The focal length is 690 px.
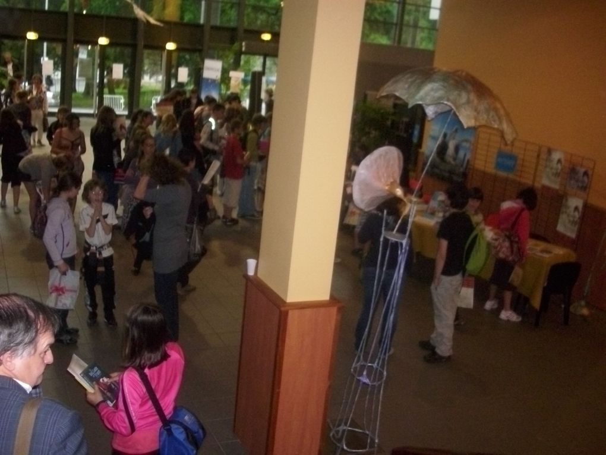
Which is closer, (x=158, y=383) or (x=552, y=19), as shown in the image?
(x=158, y=383)

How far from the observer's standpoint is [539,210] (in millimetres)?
9398

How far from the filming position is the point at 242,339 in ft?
15.1

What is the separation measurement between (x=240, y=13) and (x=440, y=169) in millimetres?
12120

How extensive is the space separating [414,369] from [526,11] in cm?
598

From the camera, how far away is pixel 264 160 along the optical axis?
441 inches

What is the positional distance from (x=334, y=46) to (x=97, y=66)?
62.2 feet

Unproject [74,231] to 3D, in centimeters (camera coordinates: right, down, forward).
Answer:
(-188, 3, 571)

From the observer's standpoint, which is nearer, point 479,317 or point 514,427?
point 514,427

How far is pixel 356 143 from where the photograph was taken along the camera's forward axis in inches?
511

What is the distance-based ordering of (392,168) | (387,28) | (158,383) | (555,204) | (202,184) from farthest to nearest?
(387,28), (555,204), (202,184), (392,168), (158,383)

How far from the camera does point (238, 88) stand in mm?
19375

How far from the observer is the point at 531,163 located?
967 centimetres

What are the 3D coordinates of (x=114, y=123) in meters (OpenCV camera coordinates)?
(-2.60, -1.44, 9.59)

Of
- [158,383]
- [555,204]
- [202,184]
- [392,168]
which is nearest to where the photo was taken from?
[158,383]

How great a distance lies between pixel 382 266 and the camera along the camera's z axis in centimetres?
607

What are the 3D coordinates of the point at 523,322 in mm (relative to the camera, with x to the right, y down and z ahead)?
(2476, 1066, 7789)

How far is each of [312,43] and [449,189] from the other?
2816 mm

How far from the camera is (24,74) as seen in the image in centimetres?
1977

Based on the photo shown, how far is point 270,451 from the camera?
4285 millimetres

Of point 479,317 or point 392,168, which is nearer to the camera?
point 392,168

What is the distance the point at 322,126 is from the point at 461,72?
1476 mm

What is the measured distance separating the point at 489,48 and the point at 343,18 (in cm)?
748
